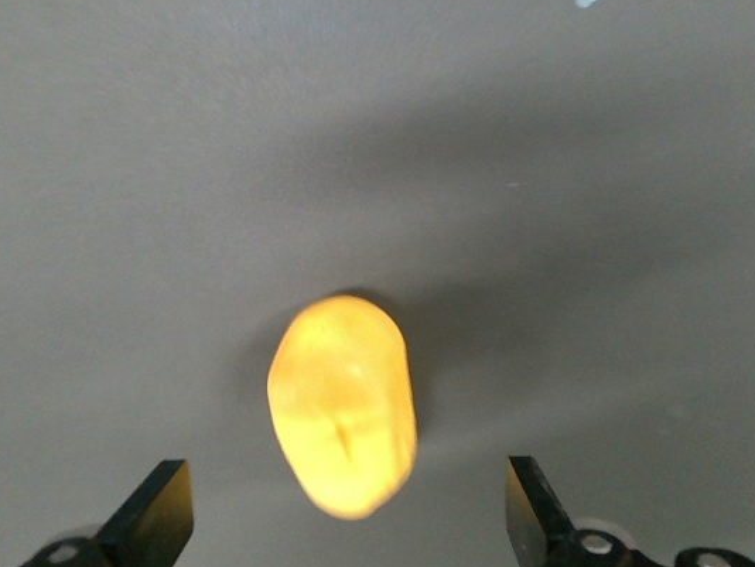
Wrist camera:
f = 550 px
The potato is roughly 5.7 cm across.
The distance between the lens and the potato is 20.7 cm.
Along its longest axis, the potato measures 9.0 cm.
